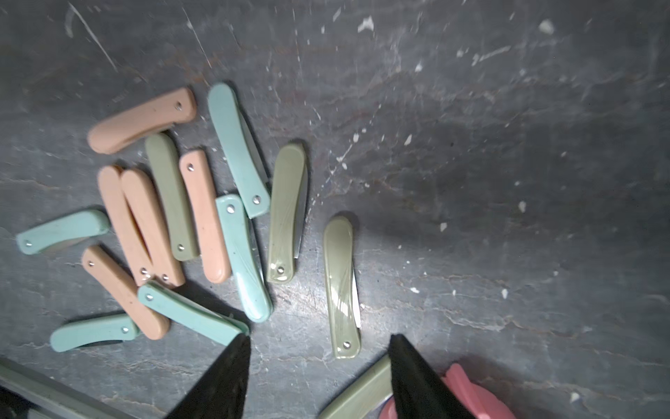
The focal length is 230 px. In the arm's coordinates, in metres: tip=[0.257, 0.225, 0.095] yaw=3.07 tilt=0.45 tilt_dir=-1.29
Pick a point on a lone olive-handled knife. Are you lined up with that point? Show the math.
Lone olive-handled knife: at (339, 287)
Where the gripper would land: (342, 275)
Offset right in the image ≈ -0.002 m
Offset up in the image ≈ -0.009 m
Image right, in the arm's axes = (cos(yaw), sin(yaw)) = (cos(3.07), sin(3.07)) = (-0.997, 0.072)
Image up, in the arm's axes = (-sin(yaw), cos(yaw)) = (-0.072, -0.997)
Move = offset right × image right + offset up × image up = -0.002 × (-0.997, 0.072) + (-0.009) × (-0.072, -0.997) = (0.003, 0.009) m
Goal = tip + move = (0.257, 0.225) + (0.003, 0.009) = (0.260, 0.234) m
Length of the move = √(0.003² + 0.009²) = 0.009 m
Lined up (within 0.02 m)? 0.009 < 0.02, so yes
